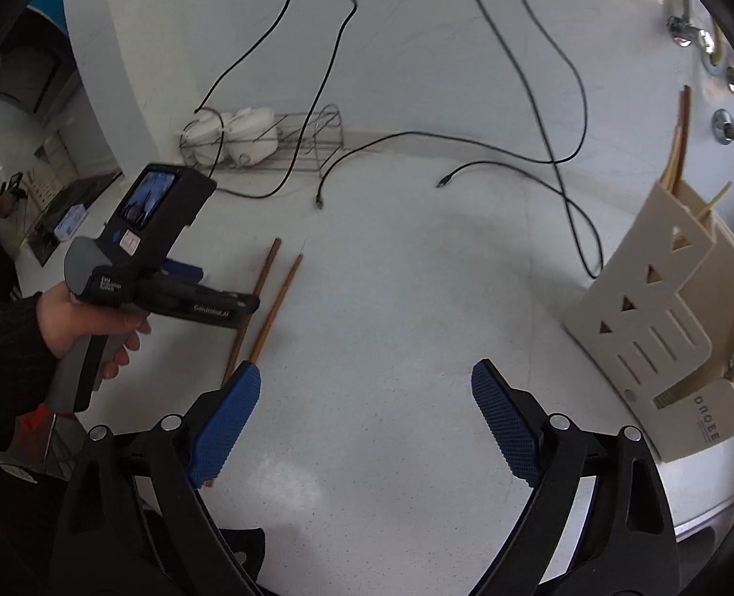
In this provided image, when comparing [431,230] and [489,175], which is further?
[489,175]

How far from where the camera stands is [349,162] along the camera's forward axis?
422 mm

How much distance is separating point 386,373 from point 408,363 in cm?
2.0

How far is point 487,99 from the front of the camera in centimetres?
31.0

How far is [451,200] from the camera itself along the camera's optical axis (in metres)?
0.35

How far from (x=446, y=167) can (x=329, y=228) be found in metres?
0.21

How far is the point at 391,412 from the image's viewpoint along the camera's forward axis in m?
0.21

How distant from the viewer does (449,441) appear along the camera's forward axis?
0.646ft

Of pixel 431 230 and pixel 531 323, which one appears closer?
pixel 531 323

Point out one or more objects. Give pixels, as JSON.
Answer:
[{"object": "cream utensil holder", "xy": [663, 318]}]

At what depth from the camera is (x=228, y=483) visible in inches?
7.26

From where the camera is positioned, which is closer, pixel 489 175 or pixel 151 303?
pixel 151 303

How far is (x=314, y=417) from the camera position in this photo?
0.22 metres

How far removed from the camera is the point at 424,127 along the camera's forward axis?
38.3cm

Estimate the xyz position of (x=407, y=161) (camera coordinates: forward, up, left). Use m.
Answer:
(0.412, 0.210, -0.063)

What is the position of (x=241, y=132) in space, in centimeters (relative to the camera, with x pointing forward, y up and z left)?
(36.7, 25.2, 19.2)

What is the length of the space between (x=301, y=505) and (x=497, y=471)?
14.9 cm

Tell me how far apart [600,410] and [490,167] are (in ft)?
1.21
